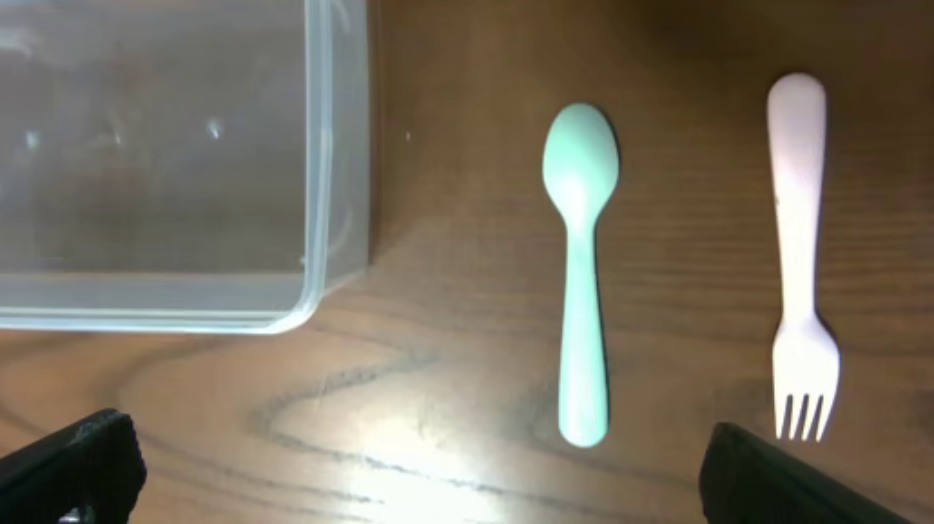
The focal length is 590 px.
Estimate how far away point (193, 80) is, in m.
0.316
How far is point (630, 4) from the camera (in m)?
0.267
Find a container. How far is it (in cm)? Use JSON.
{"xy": [104, 73], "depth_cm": 32.7}
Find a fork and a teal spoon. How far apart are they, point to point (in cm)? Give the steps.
Fork: at (806, 354), depth ≈ 25.0 cm
Teal spoon: at (581, 160), depth ≈ 26.4 cm
Offset across the image ≈ 12.6 cm
Depth offset = 26.4 - 25.0 = 1.4 cm
Total distance = sqrt(offset across the image^2 + depth offset^2) = sqrt(12.6^2 + 1.4^2) = 12.7 cm
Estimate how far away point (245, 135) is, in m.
0.310
